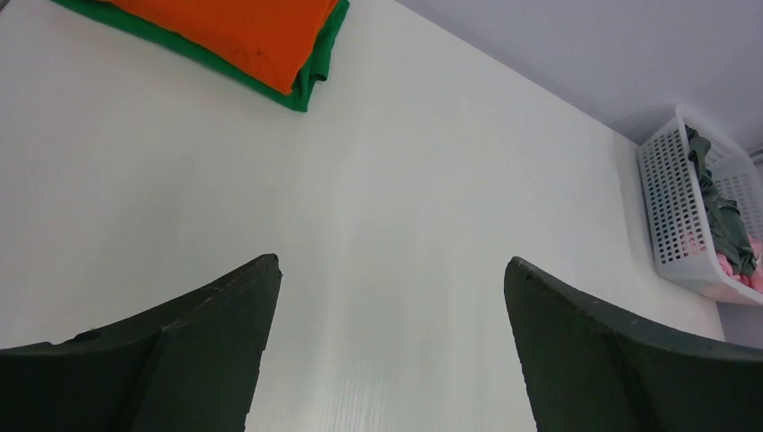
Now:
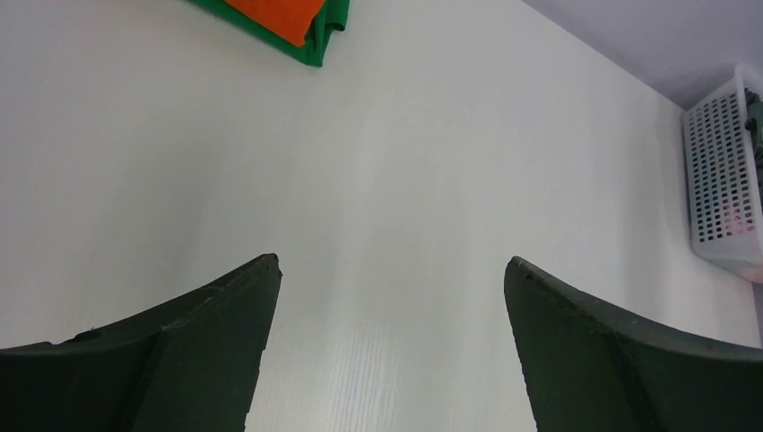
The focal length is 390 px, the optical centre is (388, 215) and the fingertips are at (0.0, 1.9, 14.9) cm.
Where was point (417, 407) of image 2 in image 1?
[406, 418]
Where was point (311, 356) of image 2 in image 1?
[303, 366]
